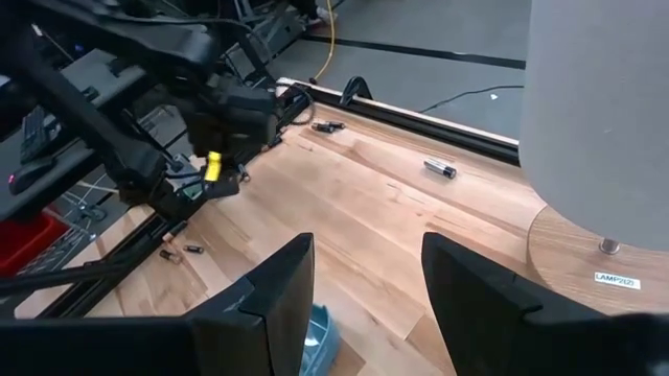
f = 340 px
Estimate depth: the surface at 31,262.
191.3 cm
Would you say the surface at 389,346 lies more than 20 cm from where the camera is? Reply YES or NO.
YES
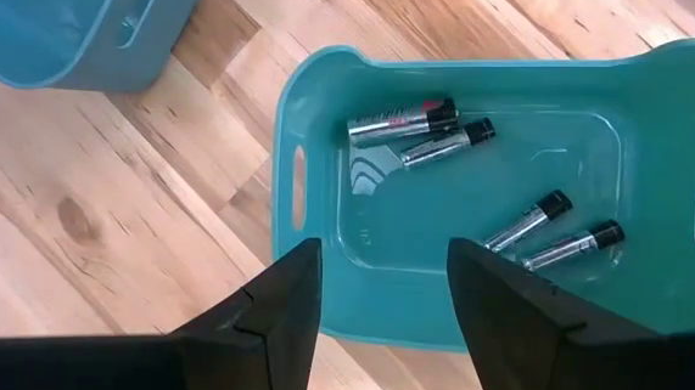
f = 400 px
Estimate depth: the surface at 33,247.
23.3 cm
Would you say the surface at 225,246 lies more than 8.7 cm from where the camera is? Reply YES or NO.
YES
